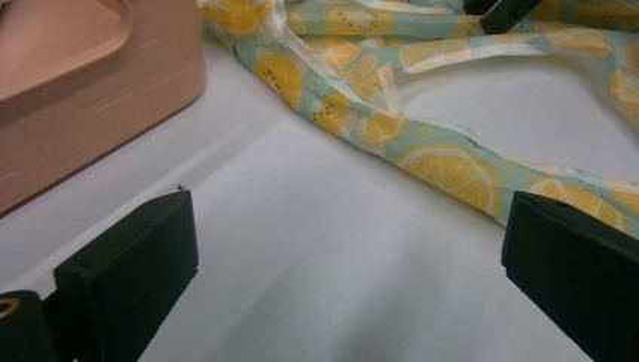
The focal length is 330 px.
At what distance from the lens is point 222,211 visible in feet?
0.490

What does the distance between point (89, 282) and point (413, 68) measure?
207mm

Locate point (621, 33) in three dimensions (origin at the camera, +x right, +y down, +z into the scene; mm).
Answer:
(222, -108, 240)

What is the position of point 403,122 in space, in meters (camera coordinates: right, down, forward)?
(0.041, -0.029, 0.162)

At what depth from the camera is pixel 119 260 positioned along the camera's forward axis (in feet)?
0.196

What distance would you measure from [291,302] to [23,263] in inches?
4.22

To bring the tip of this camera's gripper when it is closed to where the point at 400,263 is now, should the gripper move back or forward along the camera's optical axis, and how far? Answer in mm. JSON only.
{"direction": "forward", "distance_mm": 29}

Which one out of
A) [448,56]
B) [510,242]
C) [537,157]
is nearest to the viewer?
[510,242]

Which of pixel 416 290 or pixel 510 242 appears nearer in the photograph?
pixel 510 242

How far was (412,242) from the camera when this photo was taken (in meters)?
0.149

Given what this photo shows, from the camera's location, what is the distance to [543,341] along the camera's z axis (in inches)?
5.03

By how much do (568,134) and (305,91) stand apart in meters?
0.163

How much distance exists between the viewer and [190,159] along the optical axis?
0.165m

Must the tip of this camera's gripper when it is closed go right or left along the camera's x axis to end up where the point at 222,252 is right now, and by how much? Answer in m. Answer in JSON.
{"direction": "left", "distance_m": 0.051}

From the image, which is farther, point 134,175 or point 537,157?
point 537,157

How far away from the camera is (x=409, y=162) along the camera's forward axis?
0.534 feet

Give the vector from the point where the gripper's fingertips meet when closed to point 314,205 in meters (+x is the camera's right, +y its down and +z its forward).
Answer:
(-0.012, 0.004, 0.042)

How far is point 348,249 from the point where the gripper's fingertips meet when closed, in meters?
0.038

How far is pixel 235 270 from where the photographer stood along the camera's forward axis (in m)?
0.134

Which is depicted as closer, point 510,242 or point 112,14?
point 510,242

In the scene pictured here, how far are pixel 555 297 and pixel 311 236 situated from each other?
92 mm

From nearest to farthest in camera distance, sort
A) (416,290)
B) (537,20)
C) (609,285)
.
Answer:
(609,285) → (416,290) → (537,20)

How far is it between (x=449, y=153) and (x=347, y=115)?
0.181ft

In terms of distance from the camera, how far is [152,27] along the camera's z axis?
13.9 cm

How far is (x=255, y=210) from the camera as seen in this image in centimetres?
15.1

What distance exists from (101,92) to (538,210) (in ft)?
0.533

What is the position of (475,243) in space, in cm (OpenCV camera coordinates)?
(7.2, 2.9, 15.1)
